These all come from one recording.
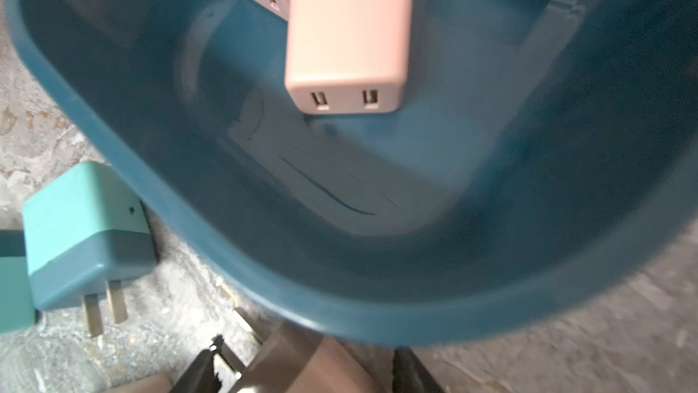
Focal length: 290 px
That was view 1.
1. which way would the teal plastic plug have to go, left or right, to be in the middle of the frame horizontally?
Right.
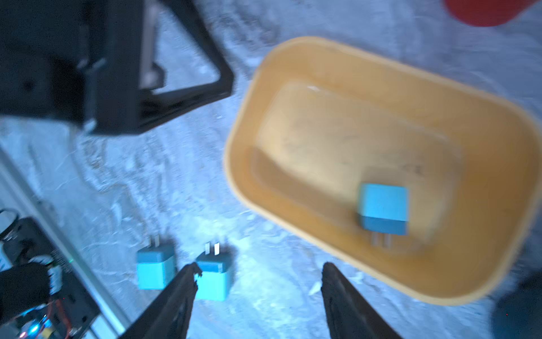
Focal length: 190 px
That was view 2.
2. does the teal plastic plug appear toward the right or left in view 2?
Left.
